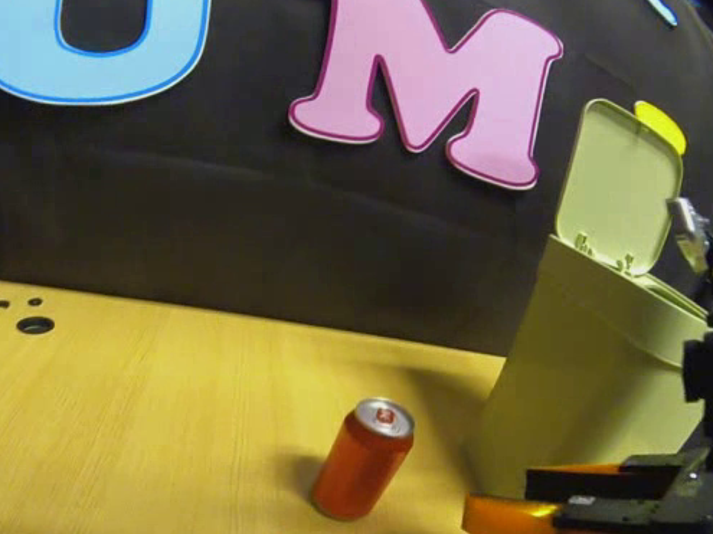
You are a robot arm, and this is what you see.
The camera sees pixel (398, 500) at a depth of 39.5 centimeters.
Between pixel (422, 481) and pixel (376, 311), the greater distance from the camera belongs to pixel (376, 311).
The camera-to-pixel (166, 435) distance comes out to 37.9 centimeters.
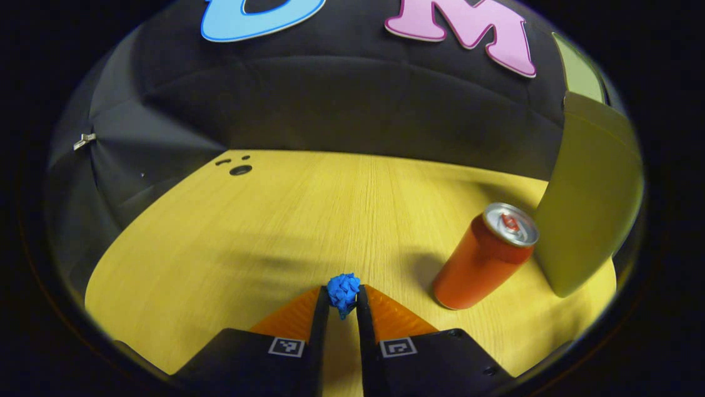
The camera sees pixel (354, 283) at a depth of 13.8 centimeters.
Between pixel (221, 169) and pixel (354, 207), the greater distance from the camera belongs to pixel (221, 169).
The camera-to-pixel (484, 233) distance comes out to 12.1 centimeters.
